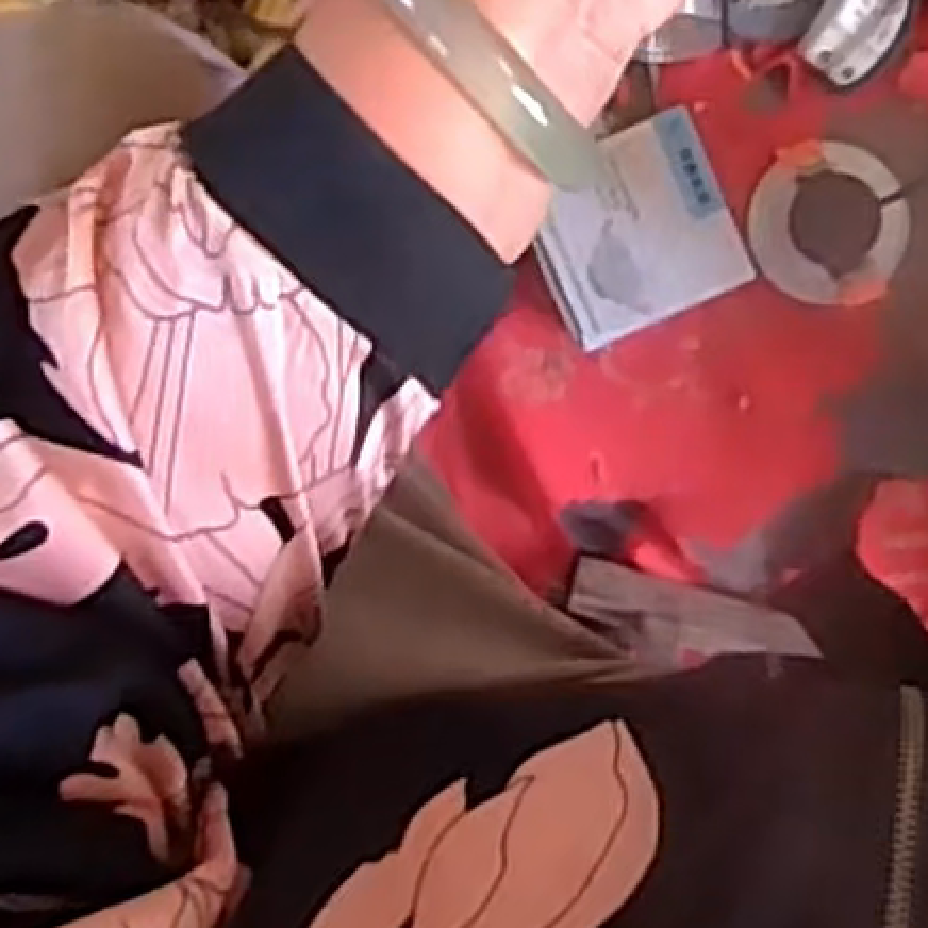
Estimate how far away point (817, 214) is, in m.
0.806
